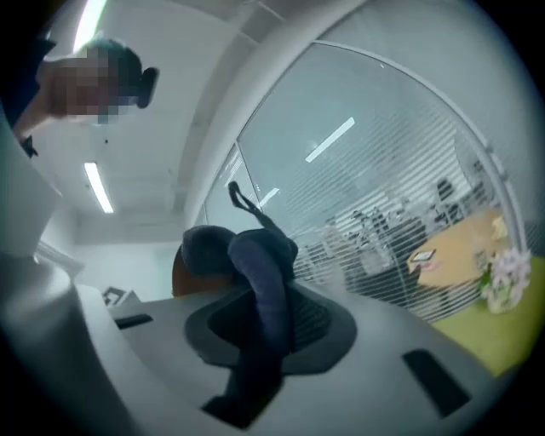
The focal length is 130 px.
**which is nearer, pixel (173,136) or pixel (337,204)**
pixel (337,204)

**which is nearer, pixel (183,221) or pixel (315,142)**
pixel (315,142)

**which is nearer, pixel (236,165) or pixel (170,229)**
pixel (236,165)

